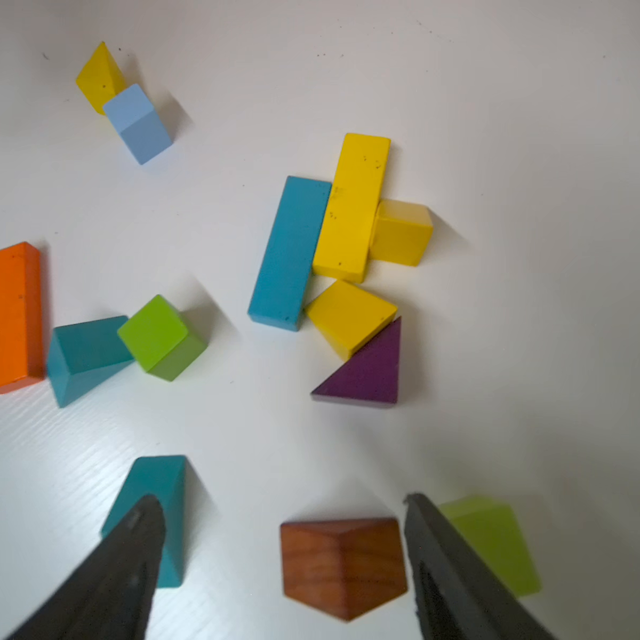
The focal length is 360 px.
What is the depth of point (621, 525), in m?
0.166
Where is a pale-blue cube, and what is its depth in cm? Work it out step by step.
Pixel: (129, 110)
Edges: (120, 136), (156, 111)
Apparent size = √((156 − 120)² + (136 − 111)²) = 44 px
Real size ≈ 2.9 cm
Depth = focal length × real size / apparent size = 360 × 2.9 / 44 = 23.7 cm
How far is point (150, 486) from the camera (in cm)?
18.5
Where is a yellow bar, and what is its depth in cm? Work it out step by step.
Pixel: (346, 232)
Edges: (337, 278), (364, 135)
Apparent size = √((364 − 337)² + (278 − 135)²) = 146 px
Real size ≈ 9.2 cm
Depth = focal length × real size / apparent size = 360 × 9.2 / 146 = 22.7 cm
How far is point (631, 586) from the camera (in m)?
0.159
